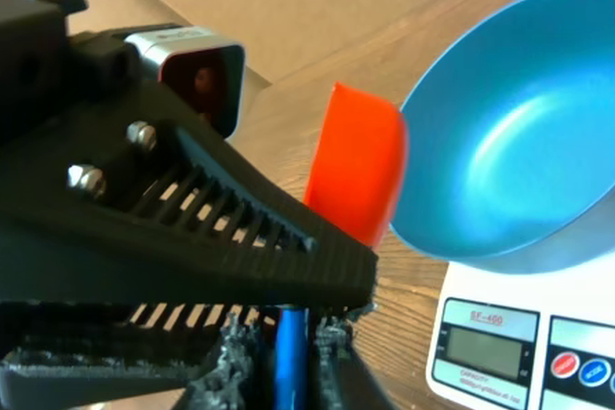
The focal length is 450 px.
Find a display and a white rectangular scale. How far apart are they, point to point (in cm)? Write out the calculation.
Display: pixel (484, 351), depth ~ 27.1 cm
White rectangular scale: pixel (589, 348), depth ~ 22.5 cm
Gap in the image plane ~ 3.9 cm
Depth gap = 27.1 - 22.5 = 4.6 cm
Straight-line distance = sqrt(gap in the image plane**2 + depth gap**2) = sqrt(3.9**2 + 4.6**2) = 6.0 cm
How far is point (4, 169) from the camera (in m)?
0.076
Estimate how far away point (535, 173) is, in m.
0.282
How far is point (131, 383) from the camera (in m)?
0.095
